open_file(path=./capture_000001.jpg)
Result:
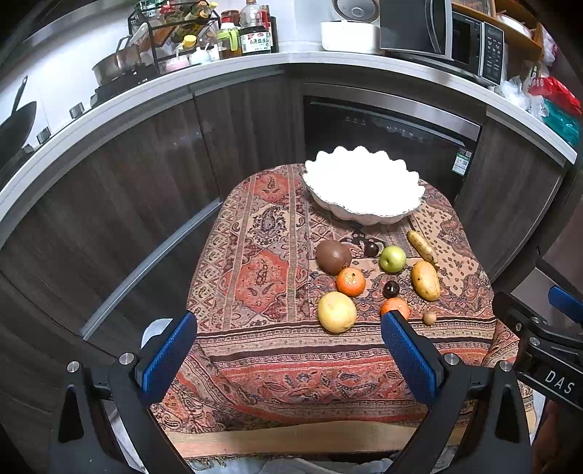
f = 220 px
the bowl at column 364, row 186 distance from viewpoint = 53.9 centimetres
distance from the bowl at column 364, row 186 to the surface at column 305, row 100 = 40.5 centimetres
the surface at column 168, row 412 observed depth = 20.7 centimetres
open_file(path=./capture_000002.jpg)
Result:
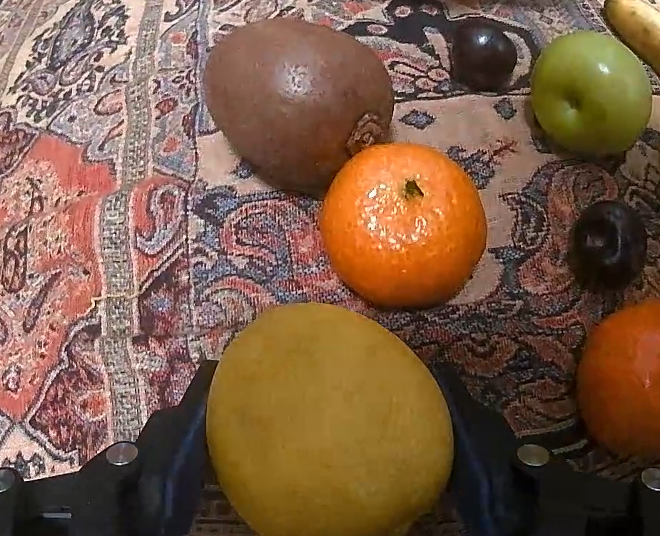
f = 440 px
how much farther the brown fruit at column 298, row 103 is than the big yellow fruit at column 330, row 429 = 4.1 centimetres
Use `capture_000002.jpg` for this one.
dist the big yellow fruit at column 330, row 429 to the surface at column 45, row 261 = 13.9 centimetres
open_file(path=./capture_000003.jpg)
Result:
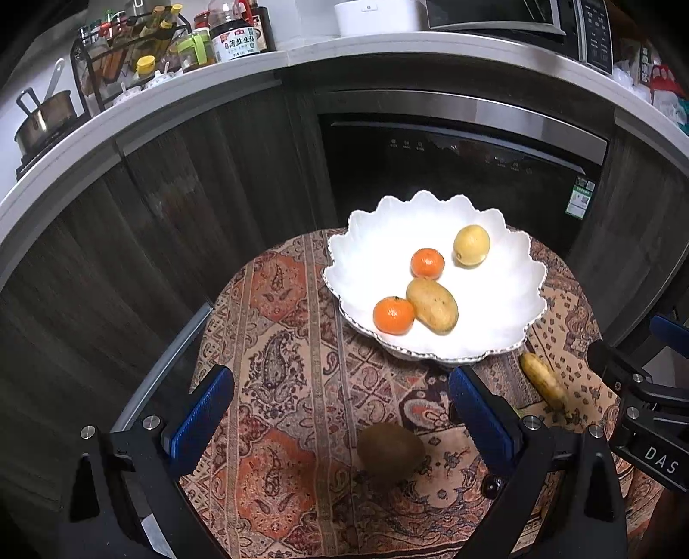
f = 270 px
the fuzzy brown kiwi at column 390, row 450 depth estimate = 19.2 centimetres
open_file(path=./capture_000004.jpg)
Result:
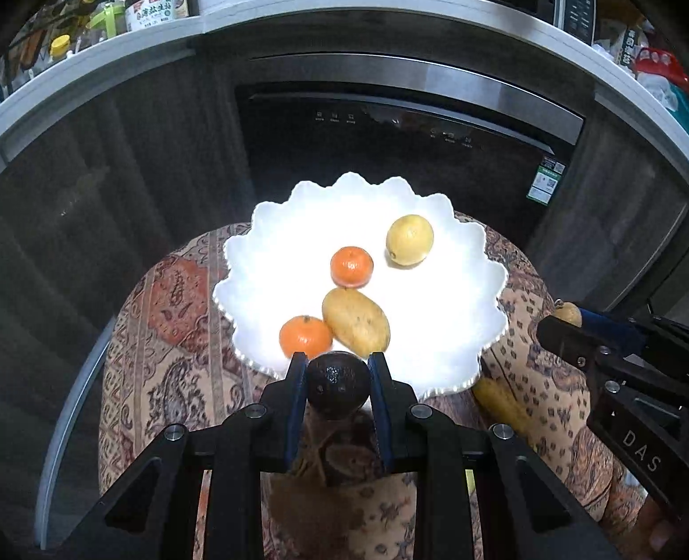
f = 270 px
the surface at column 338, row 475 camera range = 19.0 centimetres
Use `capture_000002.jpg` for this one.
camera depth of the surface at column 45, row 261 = 14.9 centimetres
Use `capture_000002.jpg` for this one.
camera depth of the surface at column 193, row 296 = 14.0 centimetres
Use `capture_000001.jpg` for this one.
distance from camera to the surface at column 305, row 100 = 66.7 centimetres
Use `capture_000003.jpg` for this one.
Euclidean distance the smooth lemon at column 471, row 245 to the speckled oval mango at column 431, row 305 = 11.4 centimetres
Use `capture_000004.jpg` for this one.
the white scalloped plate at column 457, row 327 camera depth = 25.9 centimetres
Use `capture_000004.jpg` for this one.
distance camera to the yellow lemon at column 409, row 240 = 29.1 centimetres
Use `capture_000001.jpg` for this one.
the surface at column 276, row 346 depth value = 30.7 centimetres
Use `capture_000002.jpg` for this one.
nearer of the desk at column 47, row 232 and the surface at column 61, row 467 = the surface at column 61, row 467
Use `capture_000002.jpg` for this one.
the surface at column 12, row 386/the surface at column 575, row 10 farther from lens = the surface at column 575, row 10
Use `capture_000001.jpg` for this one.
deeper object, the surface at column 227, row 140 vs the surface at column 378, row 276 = the surface at column 227, row 140
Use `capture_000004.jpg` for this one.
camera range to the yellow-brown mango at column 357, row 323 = 24.2 centimetres
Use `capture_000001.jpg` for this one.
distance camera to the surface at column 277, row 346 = 30.7 centimetres
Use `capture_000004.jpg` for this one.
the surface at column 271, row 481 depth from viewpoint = 18.3 centimetres
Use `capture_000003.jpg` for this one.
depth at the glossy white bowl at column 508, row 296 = 30.1 centimetres
